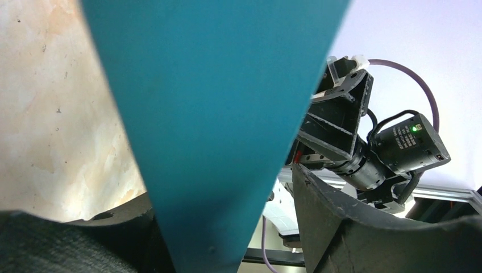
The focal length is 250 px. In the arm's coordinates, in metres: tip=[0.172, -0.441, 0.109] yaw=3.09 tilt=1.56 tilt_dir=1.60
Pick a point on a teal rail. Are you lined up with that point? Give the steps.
Teal rail: pixel (216, 85)
Spot straight below the gripper: (81, 157)
Offset right in the picture ≈ 0.093 m
Offset up in the picture ≈ 0.054 m
Picture right, in the arm's axes = (cos(yaw), sin(yaw)) = (cos(3.09), sin(3.09)) = (-0.999, 0.052)
Picture up, in the arm's axes = (-sin(yaw), cos(yaw)) = (-0.052, -0.999)
Move = offset right × picture right + offset up × picture up = 0.093 × (-0.999, 0.052) + 0.054 × (-0.052, -0.999) = (-0.096, -0.049) m
Goal = tip + move = (0.172, -0.441) + (-0.096, -0.049) = (0.076, -0.490) m
Distance to move = √((-0.096)² + (-0.049)²) = 0.108 m
Lined up (within 0.02 m)? 0.108 ≥ 0.02, so no
